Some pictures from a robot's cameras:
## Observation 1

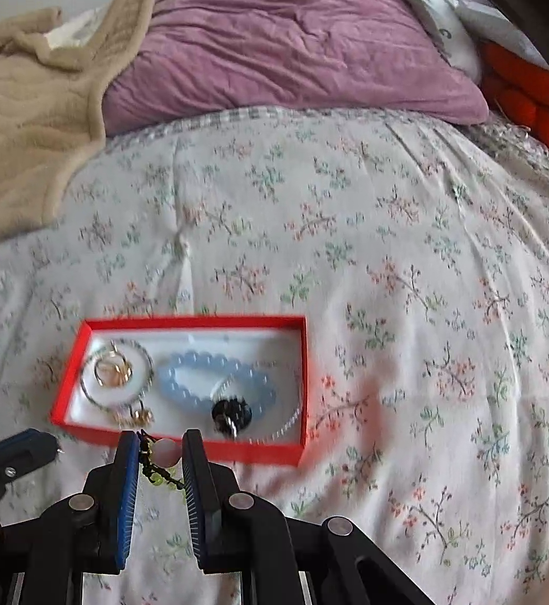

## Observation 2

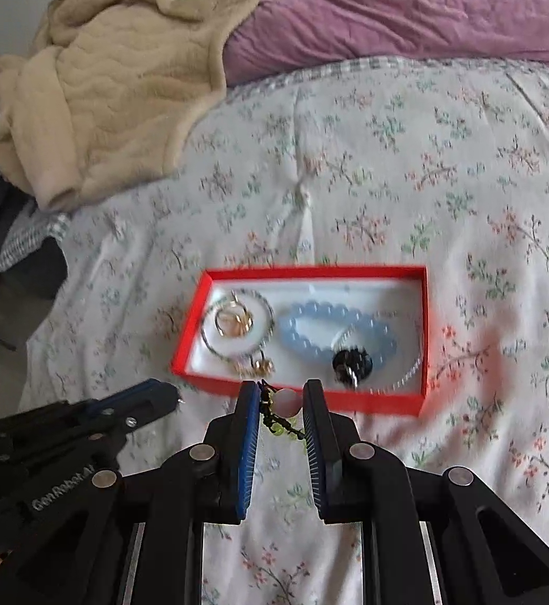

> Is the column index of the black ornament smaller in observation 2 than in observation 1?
No.
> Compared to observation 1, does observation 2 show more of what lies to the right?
No.
